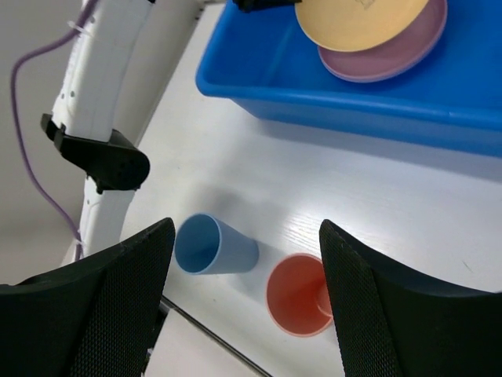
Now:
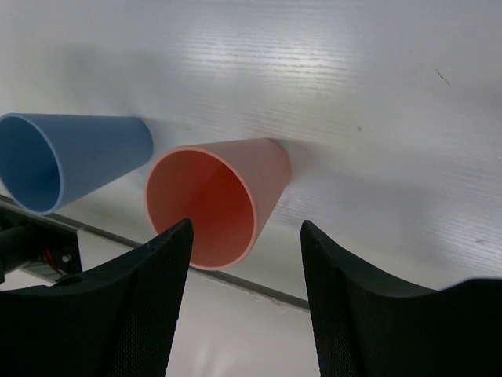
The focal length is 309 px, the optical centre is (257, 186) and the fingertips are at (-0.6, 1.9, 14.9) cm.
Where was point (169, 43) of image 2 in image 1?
[287, 202]
